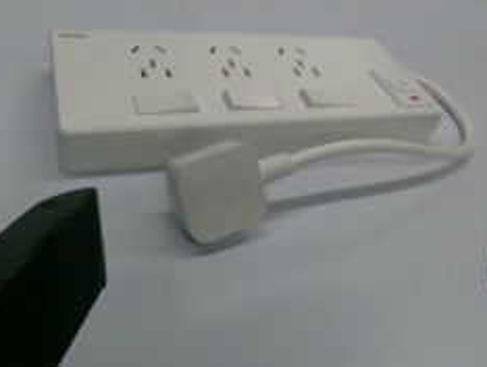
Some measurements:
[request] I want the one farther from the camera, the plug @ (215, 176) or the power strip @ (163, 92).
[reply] I'd go with the power strip.
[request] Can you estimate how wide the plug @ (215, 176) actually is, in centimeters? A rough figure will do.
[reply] 4 centimeters, roughly.
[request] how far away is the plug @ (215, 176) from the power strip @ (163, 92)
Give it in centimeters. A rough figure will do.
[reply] Estimated: 7 centimeters.
